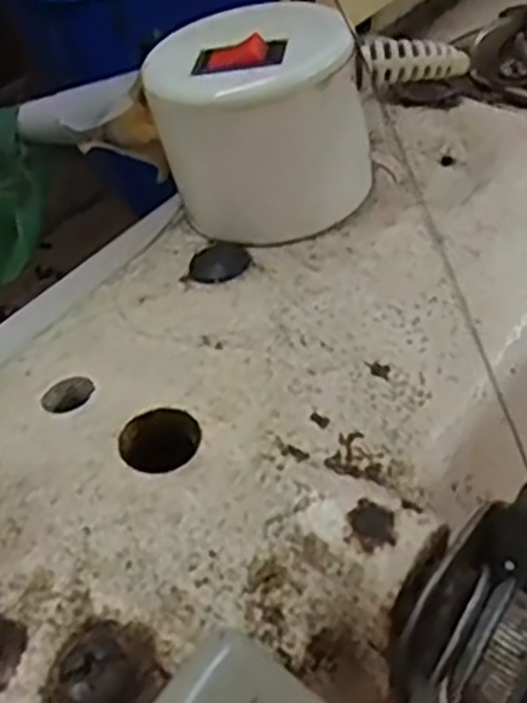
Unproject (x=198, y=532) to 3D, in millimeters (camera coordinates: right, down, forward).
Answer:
(-8, 23, 108)

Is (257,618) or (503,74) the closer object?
(257,618)

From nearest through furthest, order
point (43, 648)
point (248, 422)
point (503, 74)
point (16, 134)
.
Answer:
point (43, 648), point (248, 422), point (16, 134), point (503, 74)

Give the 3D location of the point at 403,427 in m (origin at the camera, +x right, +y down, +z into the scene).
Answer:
(0.020, 0.011, 0.121)

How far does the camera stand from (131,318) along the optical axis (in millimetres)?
139

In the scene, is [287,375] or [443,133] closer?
[287,375]

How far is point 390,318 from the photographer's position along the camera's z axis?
0.13 m

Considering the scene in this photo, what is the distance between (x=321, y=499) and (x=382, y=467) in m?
0.01

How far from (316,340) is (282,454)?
2.2 cm

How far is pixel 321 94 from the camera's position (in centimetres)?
13.0

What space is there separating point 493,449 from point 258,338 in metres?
0.04

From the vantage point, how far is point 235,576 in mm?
105

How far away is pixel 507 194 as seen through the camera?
15.4 cm

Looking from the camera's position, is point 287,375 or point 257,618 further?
point 287,375

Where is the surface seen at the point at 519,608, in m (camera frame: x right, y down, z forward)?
(0.030, 0.030, 0.101)

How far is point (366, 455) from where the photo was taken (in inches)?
4.63

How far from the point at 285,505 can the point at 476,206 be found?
0.236 ft

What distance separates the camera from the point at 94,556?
106mm

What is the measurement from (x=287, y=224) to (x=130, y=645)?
7.5 cm

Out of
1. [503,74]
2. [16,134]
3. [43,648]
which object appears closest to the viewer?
[43,648]

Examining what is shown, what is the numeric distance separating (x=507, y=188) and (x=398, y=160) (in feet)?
0.07

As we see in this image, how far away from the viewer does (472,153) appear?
0.529 ft

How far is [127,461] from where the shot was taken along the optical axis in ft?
0.38
